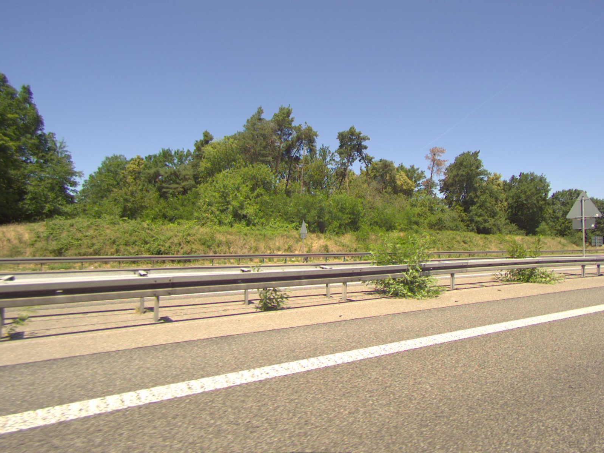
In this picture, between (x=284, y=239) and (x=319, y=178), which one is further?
(x=319, y=178)

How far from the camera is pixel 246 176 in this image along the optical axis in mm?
48136

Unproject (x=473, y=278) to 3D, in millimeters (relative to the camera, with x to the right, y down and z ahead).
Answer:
(5673, 1638, 12195)

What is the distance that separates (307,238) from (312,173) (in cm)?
3309

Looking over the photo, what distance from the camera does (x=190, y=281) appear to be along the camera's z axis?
6160 mm

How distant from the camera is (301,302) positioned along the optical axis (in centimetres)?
768

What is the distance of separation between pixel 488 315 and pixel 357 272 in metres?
2.69

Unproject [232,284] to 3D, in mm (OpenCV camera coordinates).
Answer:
(-1214, 984, 6518)

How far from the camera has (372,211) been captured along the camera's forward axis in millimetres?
49088

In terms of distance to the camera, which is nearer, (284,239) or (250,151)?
(284,239)

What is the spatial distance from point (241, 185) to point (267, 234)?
222 inches

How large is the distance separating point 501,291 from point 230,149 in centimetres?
4324

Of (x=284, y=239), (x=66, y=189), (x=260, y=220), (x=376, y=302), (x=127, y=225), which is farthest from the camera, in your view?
(x=66, y=189)

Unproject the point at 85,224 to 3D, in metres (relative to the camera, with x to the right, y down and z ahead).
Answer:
(-15.38, -0.13, 26.68)

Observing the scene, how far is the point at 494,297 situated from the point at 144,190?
3031 cm

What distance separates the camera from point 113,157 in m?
75.4

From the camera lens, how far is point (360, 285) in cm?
1023

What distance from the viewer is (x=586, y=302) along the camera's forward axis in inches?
309

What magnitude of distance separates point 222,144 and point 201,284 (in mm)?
42931

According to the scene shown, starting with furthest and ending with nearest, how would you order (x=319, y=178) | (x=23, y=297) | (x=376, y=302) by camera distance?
(x=319, y=178)
(x=376, y=302)
(x=23, y=297)

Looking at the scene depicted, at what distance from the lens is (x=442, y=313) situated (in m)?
6.58

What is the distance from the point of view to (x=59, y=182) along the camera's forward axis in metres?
42.2

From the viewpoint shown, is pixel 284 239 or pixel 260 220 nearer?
pixel 284 239
